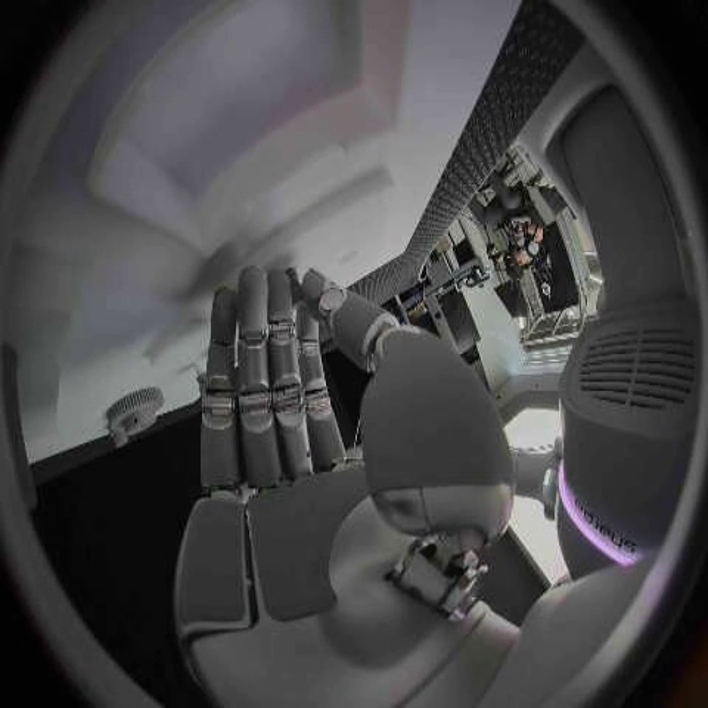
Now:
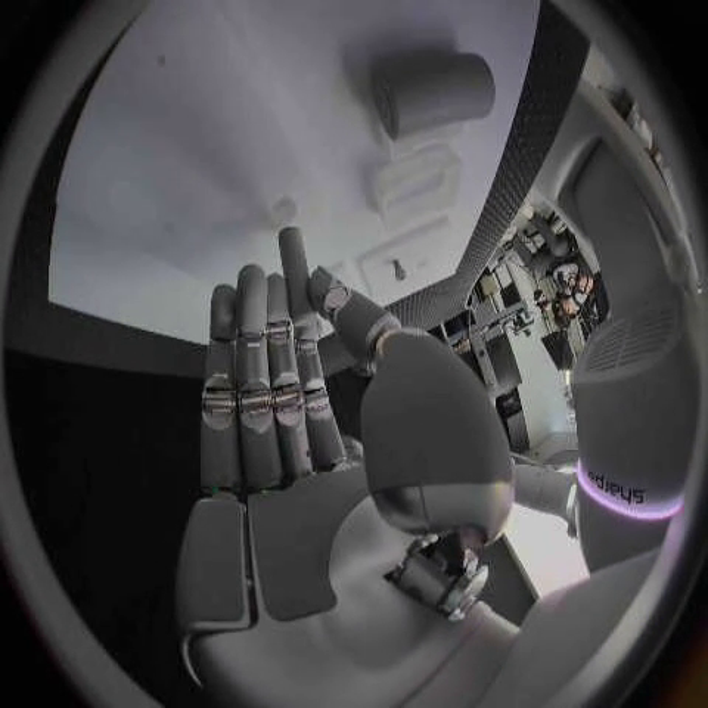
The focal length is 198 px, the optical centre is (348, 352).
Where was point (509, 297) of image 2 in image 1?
[462, 253]
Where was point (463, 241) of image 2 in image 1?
[418, 210]
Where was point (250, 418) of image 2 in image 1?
moved
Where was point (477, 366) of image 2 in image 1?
[433, 328]
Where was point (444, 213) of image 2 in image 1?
[380, 164]
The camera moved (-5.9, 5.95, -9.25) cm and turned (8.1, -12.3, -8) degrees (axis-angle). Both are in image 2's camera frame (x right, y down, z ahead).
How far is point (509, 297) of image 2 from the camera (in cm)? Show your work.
Match in image 1: (462, 253)
Lens distortion: too large to triangulate
Depth ~ 116.9 cm
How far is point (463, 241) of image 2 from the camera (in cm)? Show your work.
Match in image 1: (418, 210)
Lens distortion: too large to triangulate
Depth ~ 24.1 cm
